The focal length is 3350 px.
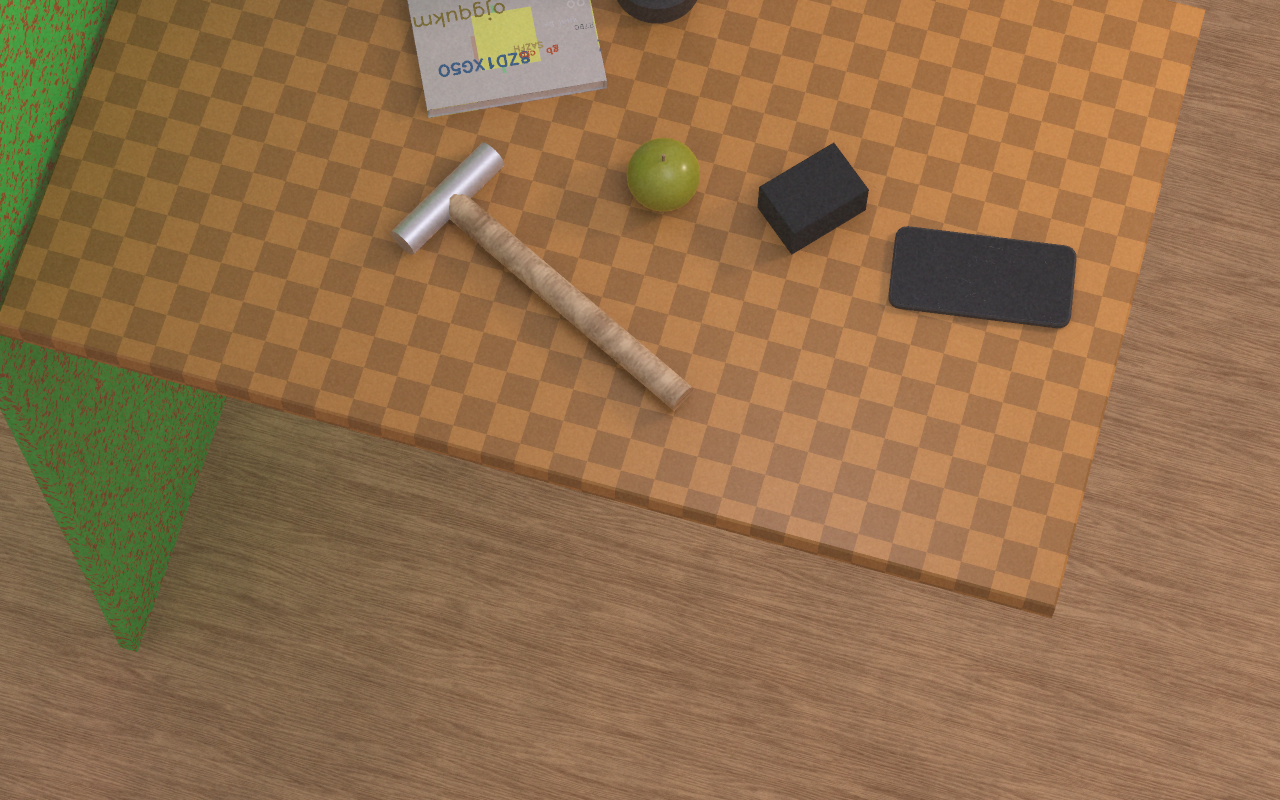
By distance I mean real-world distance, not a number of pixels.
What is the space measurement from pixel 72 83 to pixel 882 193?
69.3 centimetres

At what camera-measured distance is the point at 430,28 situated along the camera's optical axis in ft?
9.355

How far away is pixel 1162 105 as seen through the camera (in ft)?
9.331

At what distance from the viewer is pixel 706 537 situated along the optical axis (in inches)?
145.30

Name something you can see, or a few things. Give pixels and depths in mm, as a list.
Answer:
- box (812,198): 2765 mm

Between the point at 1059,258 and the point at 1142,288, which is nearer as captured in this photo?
the point at 1059,258

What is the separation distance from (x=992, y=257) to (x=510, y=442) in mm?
431

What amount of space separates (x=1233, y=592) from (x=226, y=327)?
4.482ft

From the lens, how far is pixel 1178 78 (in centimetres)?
285.3

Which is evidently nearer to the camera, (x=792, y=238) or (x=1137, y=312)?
(x=792, y=238)

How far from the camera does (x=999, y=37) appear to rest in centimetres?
286.7

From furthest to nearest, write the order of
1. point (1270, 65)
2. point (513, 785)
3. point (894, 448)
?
point (1270, 65)
point (513, 785)
point (894, 448)

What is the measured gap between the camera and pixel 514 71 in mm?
2837

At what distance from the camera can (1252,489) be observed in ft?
12.176

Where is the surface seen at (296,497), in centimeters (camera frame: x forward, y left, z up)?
(370.7, 38.0, -10.8)

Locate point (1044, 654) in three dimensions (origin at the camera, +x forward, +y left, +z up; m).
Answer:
(3.643, -0.440, -0.277)

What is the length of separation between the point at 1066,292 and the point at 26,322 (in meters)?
0.862

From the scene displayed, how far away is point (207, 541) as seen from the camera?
3.688 metres
